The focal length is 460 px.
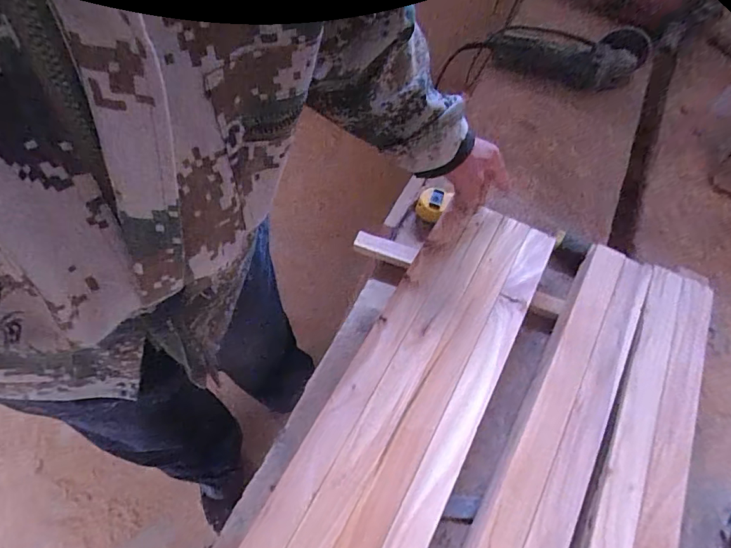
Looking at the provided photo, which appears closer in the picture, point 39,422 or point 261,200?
point 261,200

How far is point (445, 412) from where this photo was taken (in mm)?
517

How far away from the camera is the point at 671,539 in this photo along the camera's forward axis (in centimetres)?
48.5

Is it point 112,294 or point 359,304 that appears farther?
point 359,304

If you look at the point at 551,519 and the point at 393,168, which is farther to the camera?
the point at 393,168

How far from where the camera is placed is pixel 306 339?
136.0 centimetres

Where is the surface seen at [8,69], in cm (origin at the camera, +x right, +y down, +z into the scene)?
(-14.3, -8.2, 18.4)

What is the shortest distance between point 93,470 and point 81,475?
0.096 feet

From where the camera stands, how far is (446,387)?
0.531 m

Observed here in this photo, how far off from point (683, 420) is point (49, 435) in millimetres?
1395

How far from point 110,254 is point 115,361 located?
0.262m

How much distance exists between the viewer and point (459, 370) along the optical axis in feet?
1.783

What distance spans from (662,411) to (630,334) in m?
0.101

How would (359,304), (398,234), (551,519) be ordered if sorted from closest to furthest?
(551,519)
(359,304)
(398,234)

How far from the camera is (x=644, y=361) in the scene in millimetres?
586

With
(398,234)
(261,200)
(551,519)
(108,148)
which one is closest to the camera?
(108,148)

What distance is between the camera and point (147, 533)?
111.3 cm

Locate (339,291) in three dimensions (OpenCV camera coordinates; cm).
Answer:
(-7.8, 5.2, 136.4)

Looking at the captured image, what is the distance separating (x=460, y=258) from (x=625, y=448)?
298 millimetres

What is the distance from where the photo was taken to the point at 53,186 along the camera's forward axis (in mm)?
229

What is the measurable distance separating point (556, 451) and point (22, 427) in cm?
133.0

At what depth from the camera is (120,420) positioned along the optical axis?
25.72 inches

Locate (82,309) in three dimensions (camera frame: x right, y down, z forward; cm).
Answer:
(-16.6, 2.1, 27.0)
